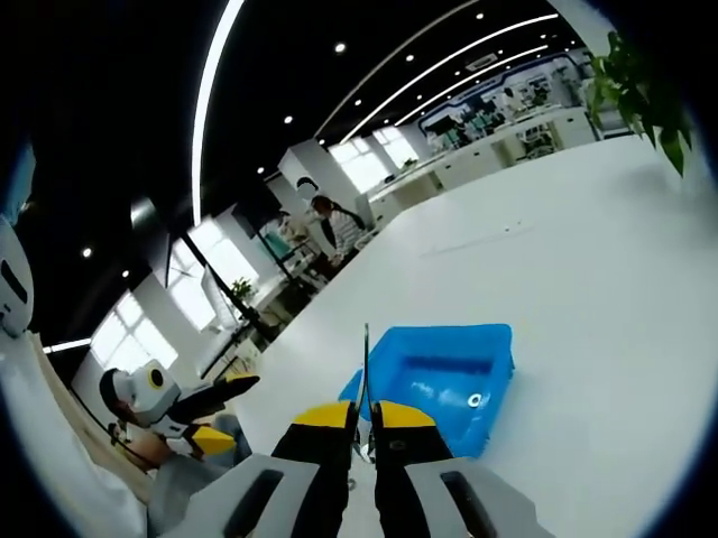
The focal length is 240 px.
How far off is pixel [369, 116] from whoever took this picture, in metres? A rough figure will do. Answer: I'd say 4.4 meters.
which is nearer, pixel [210, 193] or the container seen at [432, 336] Answer: Should be the container seen at [432, 336].
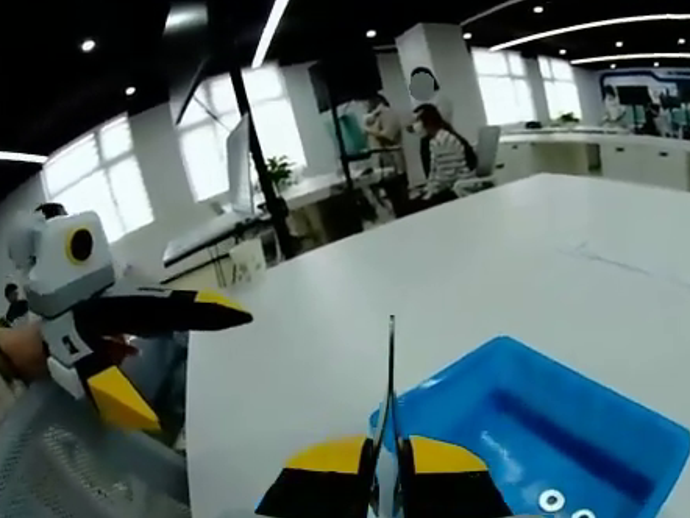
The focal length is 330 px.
How far off is pixel [612, 158] from whoever took this picture, in metres? A rough figure will do. Answer: I'd say 1.8 meters.
which is nearer, pixel [110, 379] or pixel [124, 242] Answer: Should be pixel [110, 379].
